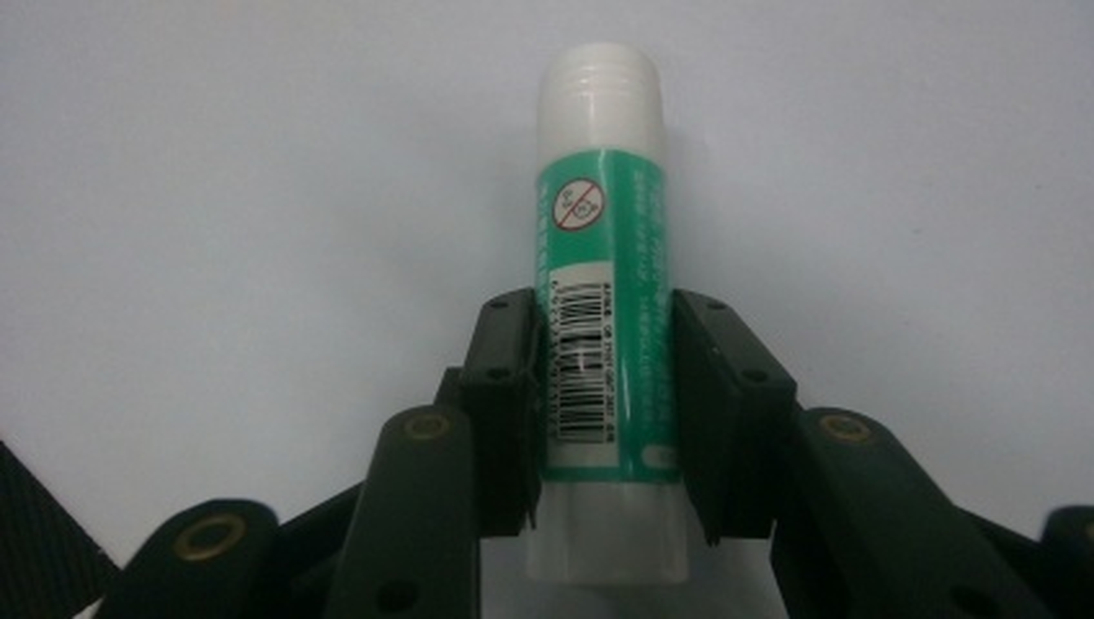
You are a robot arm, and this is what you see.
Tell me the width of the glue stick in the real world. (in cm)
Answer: 1.8 cm
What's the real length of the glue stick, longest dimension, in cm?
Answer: 8.2 cm
